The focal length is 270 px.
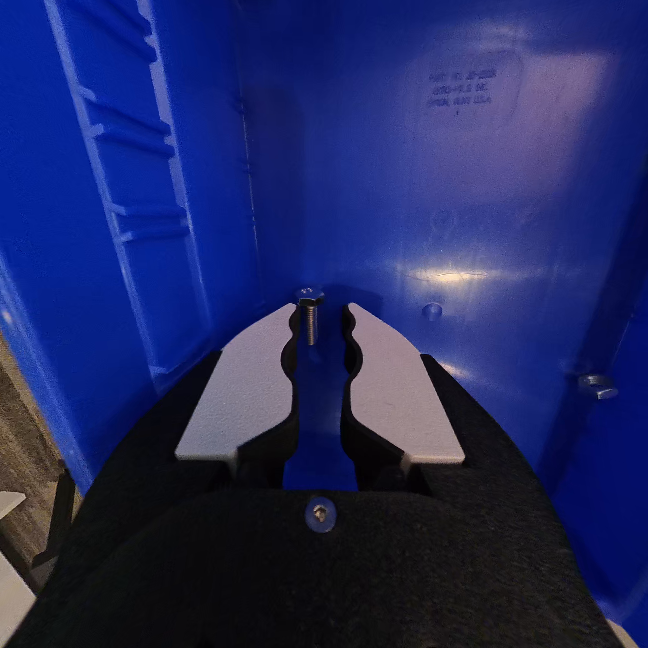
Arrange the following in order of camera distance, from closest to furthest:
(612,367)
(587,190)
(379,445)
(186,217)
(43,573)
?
(379,445) < (186,217) < (587,190) < (612,367) < (43,573)

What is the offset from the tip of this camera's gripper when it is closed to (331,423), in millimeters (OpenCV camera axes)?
(6, 74, 37)

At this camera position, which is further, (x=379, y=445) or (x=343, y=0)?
(x=343, y=0)

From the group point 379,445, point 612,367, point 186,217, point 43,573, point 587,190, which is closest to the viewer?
point 379,445

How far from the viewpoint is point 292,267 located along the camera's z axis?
0.145 meters

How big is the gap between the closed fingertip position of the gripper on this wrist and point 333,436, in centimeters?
9.4

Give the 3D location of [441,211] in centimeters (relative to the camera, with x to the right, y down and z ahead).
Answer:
(5.4, -5.2, 12.6)

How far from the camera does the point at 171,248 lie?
0.288 ft

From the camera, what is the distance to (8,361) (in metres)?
1.207

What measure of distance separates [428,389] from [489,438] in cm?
1.9

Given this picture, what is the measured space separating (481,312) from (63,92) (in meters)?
0.165

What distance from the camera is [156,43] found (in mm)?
76

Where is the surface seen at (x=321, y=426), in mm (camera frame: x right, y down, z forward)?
(-2, 69, 183)

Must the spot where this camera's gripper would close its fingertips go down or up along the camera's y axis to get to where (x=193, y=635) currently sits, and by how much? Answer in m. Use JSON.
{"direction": "down", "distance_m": 0.050}

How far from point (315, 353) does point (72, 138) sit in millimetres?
129

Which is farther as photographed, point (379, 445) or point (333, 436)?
point (333, 436)

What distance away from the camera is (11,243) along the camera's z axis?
0.168ft

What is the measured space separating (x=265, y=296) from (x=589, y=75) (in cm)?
16.3

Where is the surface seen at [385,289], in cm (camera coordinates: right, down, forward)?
(3.3, -1.8, 14.3)

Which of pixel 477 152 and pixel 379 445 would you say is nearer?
pixel 379 445

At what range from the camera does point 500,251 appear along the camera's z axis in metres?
0.129

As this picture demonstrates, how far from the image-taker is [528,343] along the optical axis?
0.468 feet

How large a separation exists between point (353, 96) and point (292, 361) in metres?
0.113

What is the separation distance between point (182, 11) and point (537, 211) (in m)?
0.150

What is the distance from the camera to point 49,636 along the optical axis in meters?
0.038

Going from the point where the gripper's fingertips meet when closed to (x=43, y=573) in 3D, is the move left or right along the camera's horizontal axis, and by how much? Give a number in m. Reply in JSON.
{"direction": "left", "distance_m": 0.884}

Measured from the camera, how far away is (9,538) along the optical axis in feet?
5.796
